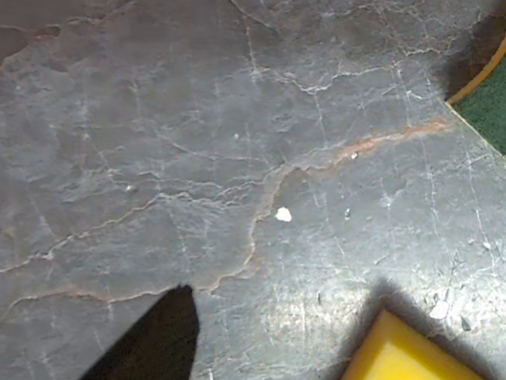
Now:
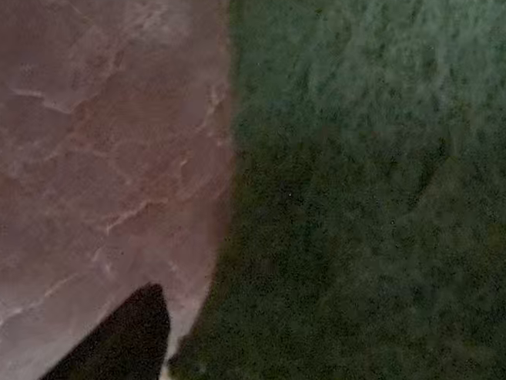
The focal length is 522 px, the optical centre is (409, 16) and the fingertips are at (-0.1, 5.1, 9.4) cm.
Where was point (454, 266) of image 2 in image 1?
out of view
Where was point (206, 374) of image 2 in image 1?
[473, 111]
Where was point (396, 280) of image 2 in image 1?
out of view
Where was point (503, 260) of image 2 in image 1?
out of view
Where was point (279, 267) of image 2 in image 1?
out of view
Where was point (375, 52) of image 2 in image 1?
out of view
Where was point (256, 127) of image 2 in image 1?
out of view
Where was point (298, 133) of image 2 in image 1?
out of view
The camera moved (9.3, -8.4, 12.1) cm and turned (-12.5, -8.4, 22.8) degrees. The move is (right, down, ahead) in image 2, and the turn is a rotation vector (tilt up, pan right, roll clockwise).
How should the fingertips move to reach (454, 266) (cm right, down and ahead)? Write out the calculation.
In image 1: out of view, so can't triangulate
Estimated depth: about 8.5 cm
Right of the camera: about 0.7 cm
Down from the camera: about 3.8 cm
From the fingertips = (right, down, depth) - fingertips = (0.7, 3.8, 8.5) - (-0.1, 5.1, 9.4) = (0.8, -1.3, -0.9) cm
Would the fingertips close on that exact spot? maybe
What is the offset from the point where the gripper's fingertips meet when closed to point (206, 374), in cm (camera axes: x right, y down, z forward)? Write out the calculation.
In image 1: (473, 111)
Lens distortion: small
Without the rotation = (473, 111) rotated by (12.5, 8.4, -22.8) degrees = (560, -48)
Disparity in y = -48 - 374 = -422 px
Pixels from centre = -48 - 16 = -64 px
Depth = (focal length * move down - pixels from centre * move ahead) / disparity = (522 * (-8.4) - (-64) * 12.1) / (-422) = (-4384.8 - (-774.4)) / (-422) = -3610.4 / (-422) = 8.6 cm
Right of the camera: about -3.3 cm
Down from the camera: about 5.5 cm
From the fingertips = (right, down, depth) - fingertips = (-3.3, 5.5, 8.6) - (-0.1, 5.1, 9.4) = (-3.2, 0.4, -0.8) cm
Would the fingertips close on that exact spot? maybe
